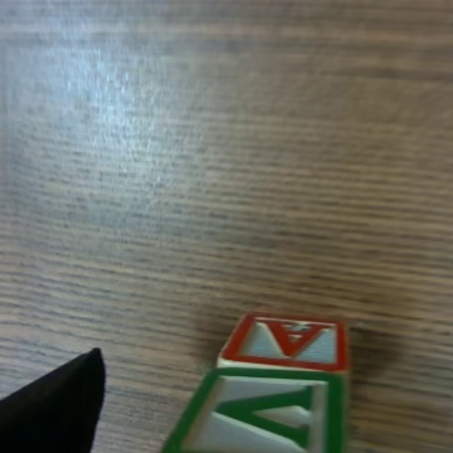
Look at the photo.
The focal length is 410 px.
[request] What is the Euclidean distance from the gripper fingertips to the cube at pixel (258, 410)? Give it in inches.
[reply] 0.5 inches
